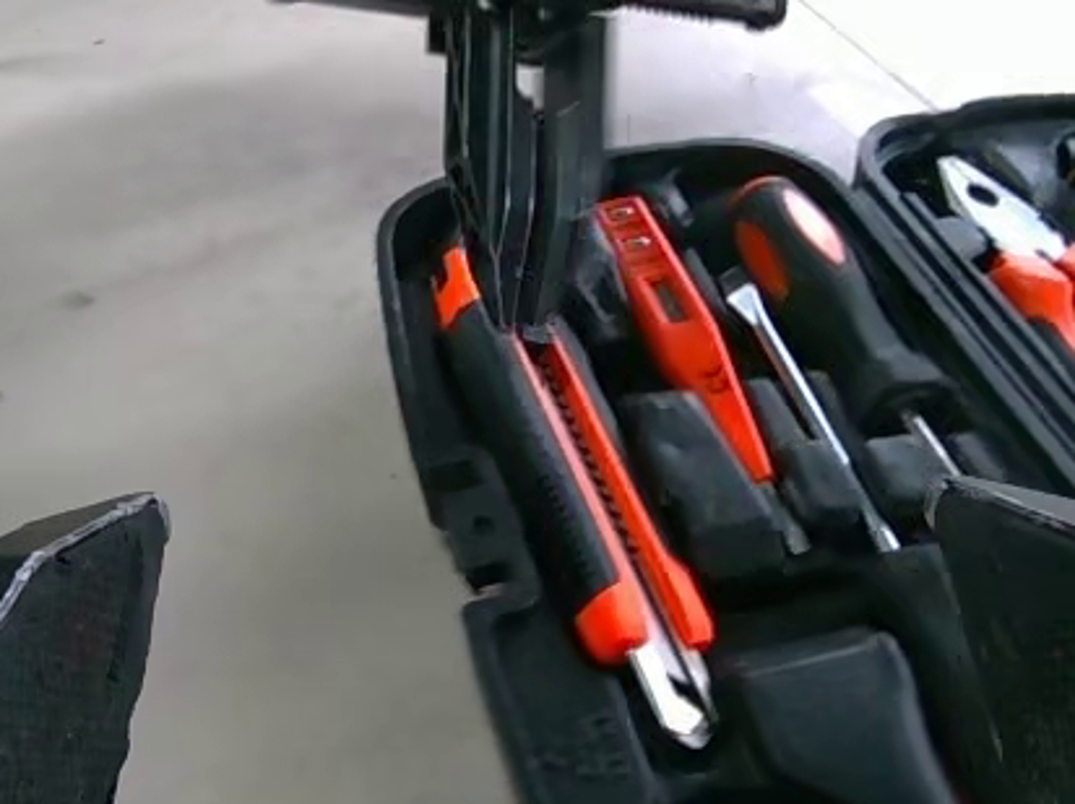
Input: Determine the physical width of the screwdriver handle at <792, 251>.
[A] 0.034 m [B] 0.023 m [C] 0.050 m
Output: B
